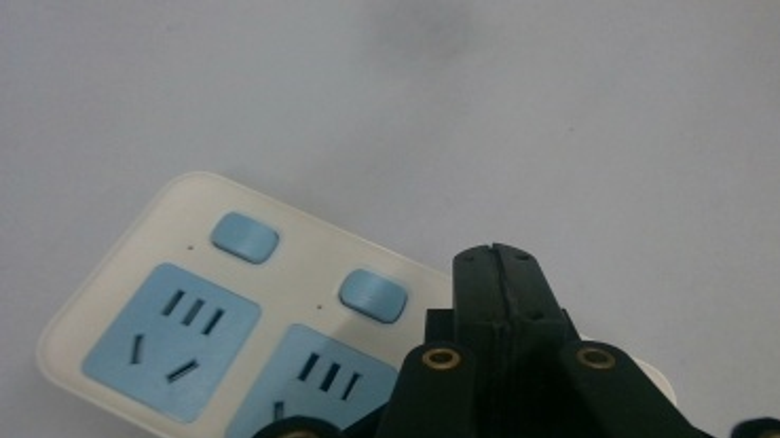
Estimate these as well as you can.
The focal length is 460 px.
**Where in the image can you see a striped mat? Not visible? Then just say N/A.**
N/A

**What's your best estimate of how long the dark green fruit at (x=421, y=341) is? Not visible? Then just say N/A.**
N/A

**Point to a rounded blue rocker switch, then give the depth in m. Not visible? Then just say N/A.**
(x=244, y=233), 0.136 metres

